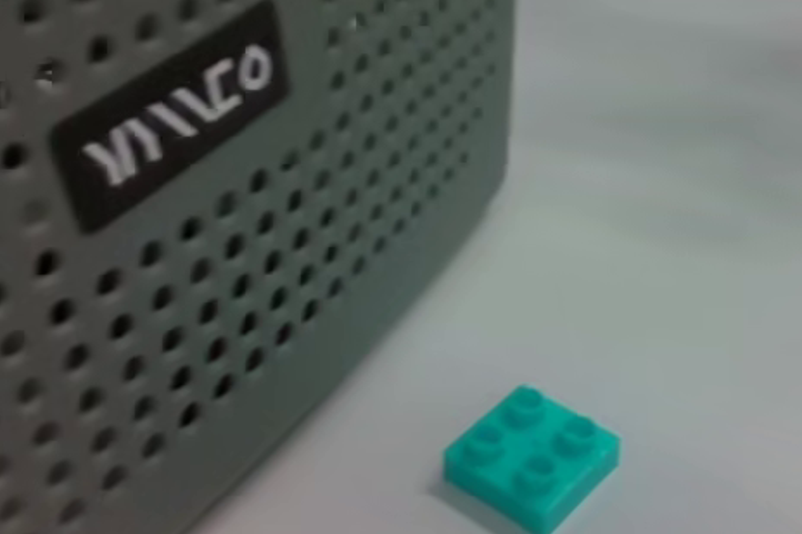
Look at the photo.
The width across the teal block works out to 32 millimetres.
